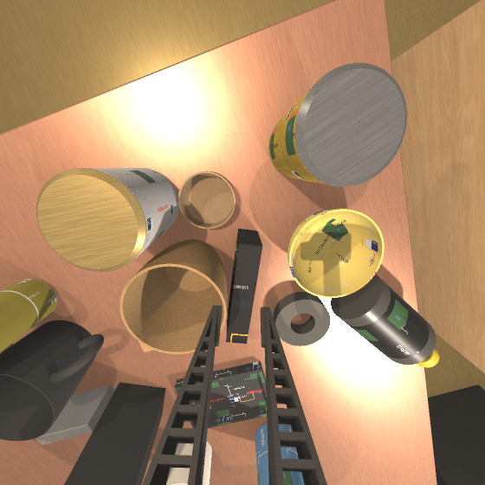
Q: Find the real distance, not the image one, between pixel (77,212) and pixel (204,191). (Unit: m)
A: 0.129 meters
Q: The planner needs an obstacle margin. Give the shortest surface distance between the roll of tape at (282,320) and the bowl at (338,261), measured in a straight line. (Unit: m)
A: 0.026 meters
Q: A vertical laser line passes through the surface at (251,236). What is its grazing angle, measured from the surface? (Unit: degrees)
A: 0 degrees
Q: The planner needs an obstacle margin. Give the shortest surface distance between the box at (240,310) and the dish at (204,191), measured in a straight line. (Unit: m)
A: 0.018 meters
